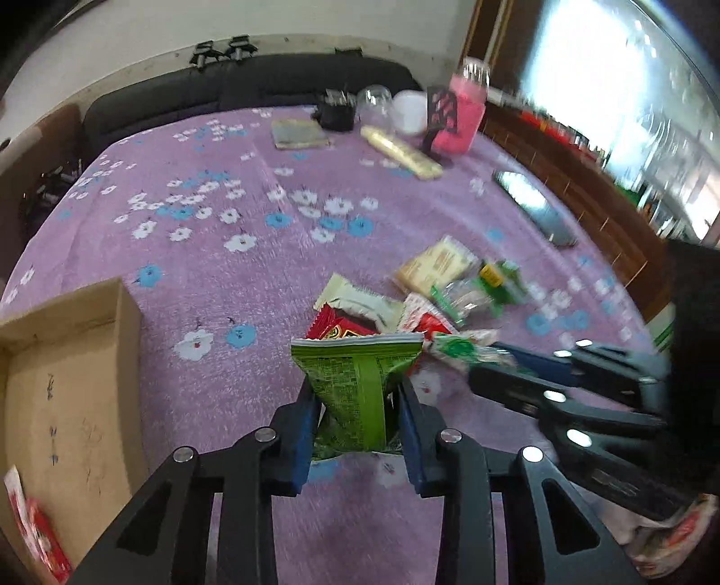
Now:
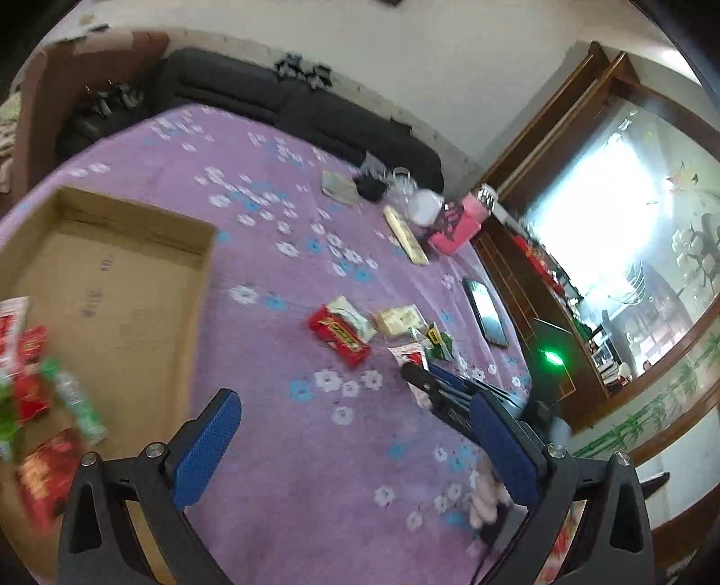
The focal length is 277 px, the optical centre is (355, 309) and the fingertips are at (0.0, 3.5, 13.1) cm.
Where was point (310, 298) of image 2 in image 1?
[289, 299]
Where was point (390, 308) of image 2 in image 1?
[414, 257]
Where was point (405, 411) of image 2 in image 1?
[474, 417]
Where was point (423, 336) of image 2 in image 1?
[476, 284]
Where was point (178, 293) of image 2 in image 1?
[111, 387]
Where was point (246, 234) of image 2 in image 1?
[183, 253]
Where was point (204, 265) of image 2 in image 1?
[115, 336]
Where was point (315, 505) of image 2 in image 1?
out of view
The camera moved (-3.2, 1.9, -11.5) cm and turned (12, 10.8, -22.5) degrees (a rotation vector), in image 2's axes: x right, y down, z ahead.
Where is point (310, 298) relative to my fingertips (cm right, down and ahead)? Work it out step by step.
In image 1: (289, 299)
Lens distortion: small
Without the rotation = (289, 299) rotated by (-12, -10.8, 22.5) degrees = (229, 320)
Parallax in x = 229 - 310 = -81 px
Pixels from centre = 229 - 355 = -126 px
Depth = (focal length * move right - pixels from centre * move ahead) / parallax = (277 * (-3.2) - (-126) * (-11.5)) / (-81) = (-886.4 - 1449) / (-81) = -2335.4 / (-81) = 28.8 cm
Right of the camera = (x - centre x) * depth / focal length = (310 - 355) * 28.8 / 277 = -4.7 cm
Down from the camera = (y - centre y) * depth / focal length = (298 - 309) * 28.8 / 277 = -1.1 cm
From the fingertips = (right, down, depth) - fingertips = (-4.7, -1.1, 28.8) - (0.0, 3.5, 13.1) = (-4.7, -4.6, 15.7) cm
Would the fingertips close on that exact spot? no
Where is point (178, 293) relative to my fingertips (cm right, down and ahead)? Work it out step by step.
In image 1: (111, 387)
Lens distortion: too large to triangulate
Depth by eye ≈ 20.0 cm
Right of the camera ≈ -15.0 cm
Down from the camera ≈ -1.4 cm
From the fingertips = (right, down, depth) - fingertips = (-15.0, -1.4, 20.0) - (0.0, 3.5, 13.1) = (-15.0, -4.9, 6.9) cm
Would the fingertips close on that exact spot? no
